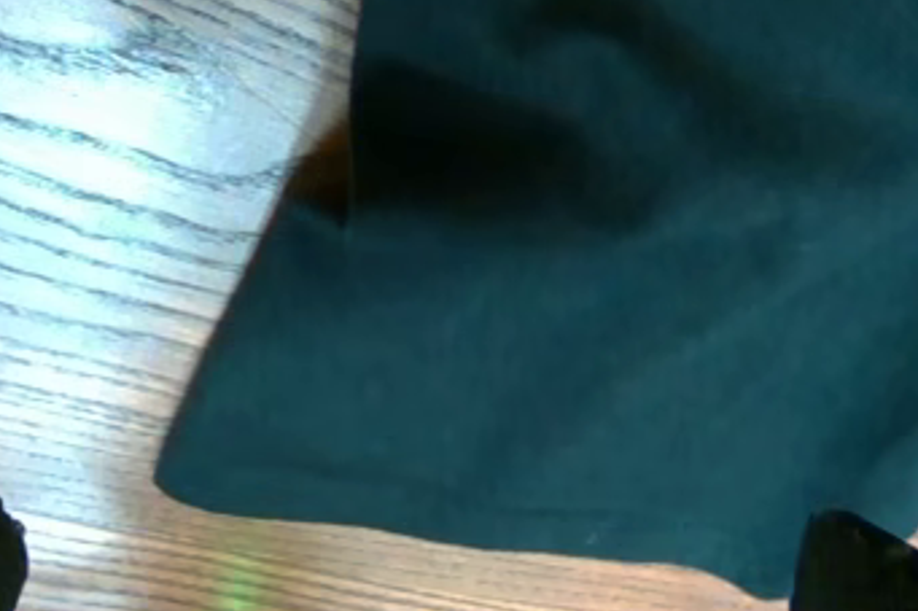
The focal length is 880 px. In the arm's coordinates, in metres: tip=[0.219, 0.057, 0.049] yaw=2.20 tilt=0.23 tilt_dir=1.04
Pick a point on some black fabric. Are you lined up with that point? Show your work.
Black fabric: at (803, 208)
Going straight down, the gripper lands at: (372, 212)
Offset right in the image ≈ 0.072 m
Offset up in the image ≈ -0.001 m
Image right, in the arm's axes = (cos(yaw), sin(yaw)) = (cos(2.20), sin(2.20)) = (-0.589, 0.808)
Image up, in the arm's axes = (-sin(yaw), cos(yaw)) = (-0.808, -0.589)
Move = offset right · image right + offset up · image up = 0.072 · (-0.589, 0.808) + (-0.001) · (-0.808, -0.589) = (-0.042, 0.059) m
Goal = tip + move = (0.219, 0.057) + (-0.042, 0.059) = (0.177, 0.116) m
Distance to move = √((-0.042)² + 0.059²) = 0.072 m
Lined up (within 0.02 m)? 0.072 ≥ 0.02, so no
